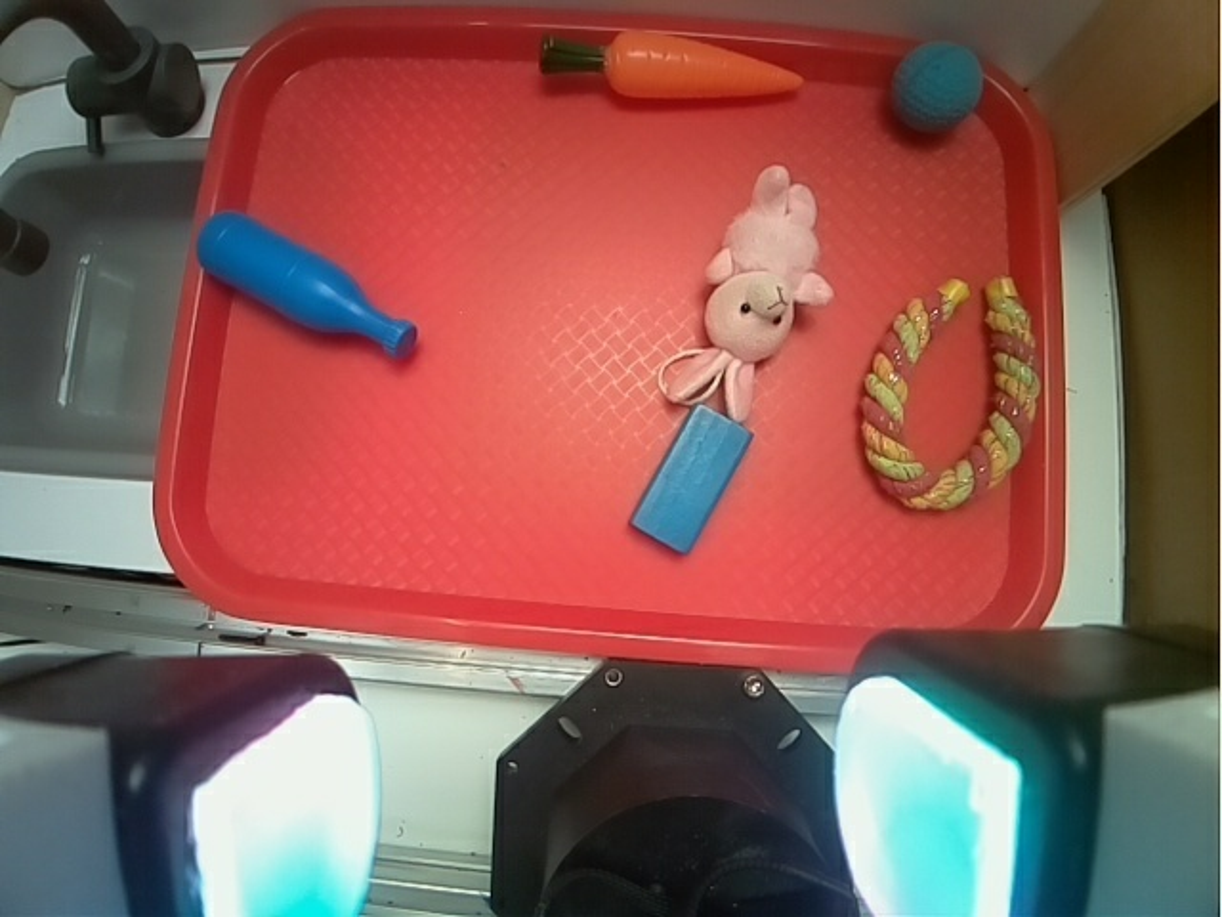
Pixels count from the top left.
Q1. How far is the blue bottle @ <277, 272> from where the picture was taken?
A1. 31.0 centimeters

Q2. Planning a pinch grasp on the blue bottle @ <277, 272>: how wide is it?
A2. 3.4 centimeters

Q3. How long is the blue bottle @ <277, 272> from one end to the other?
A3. 12.5 centimeters

